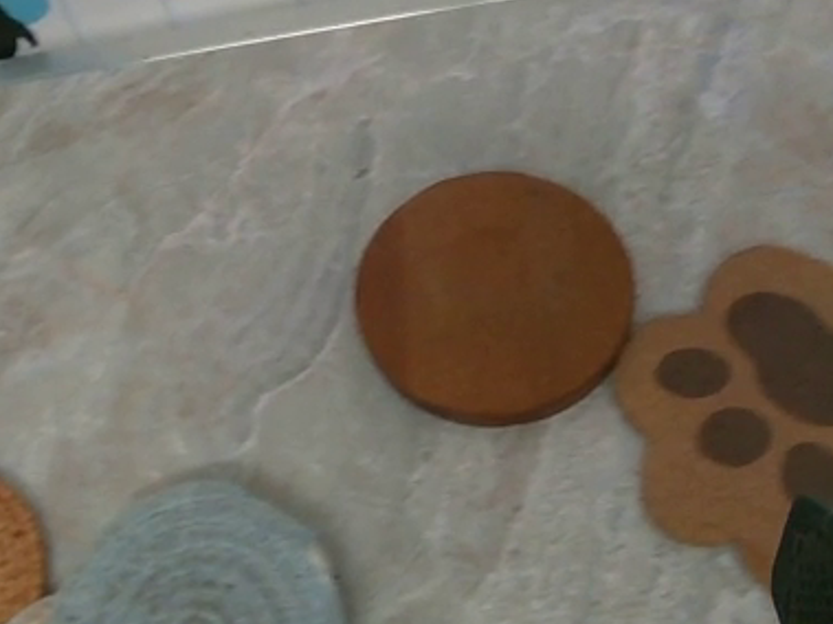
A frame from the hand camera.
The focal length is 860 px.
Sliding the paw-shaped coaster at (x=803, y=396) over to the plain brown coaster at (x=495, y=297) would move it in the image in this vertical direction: up.
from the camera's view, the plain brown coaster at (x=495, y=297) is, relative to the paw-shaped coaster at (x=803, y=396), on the left.
